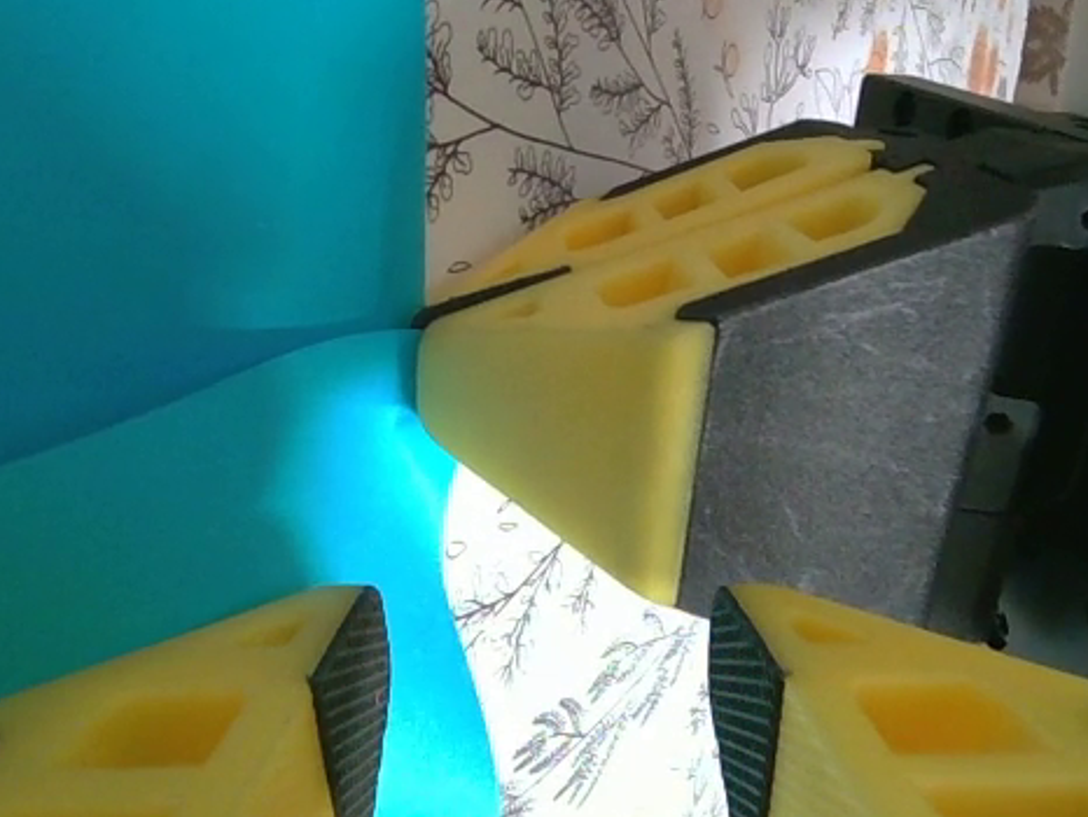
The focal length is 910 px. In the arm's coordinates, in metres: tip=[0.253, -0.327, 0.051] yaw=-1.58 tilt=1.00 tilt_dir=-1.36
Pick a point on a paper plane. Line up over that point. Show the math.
Paper plane: at (82, 82)
Spot straight below the gripper: (319, 535)
Error right in the picture ≈ -0.022 m
Error up in the picture ≈ 0.056 m
Picture right, in the arm's axes = (cos(yaw), sin(yaw)) = (cos(-1.58), sin(-1.58)) = (-0.009, -1.000)
Picture up, in the arm's axes = (-sin(yaw), cos(yaw)) = (1.000, -0.009)
Move = error right * picture right + error up * picture up = -0.022 * (-0.009, -1.000) + 0.056 * (1.000, -0.009) = (0.056, 0.021) m
New position = tip + move = (0.253, -0.327) + (0.056, 0.021) = (0.309, -0.306) m
Distance to move = sqrt(0.056^2 + 0.021^2) = 0.060 m
Lined up before moving (within 0.02 m)? 0.060 >= 0.02, so no
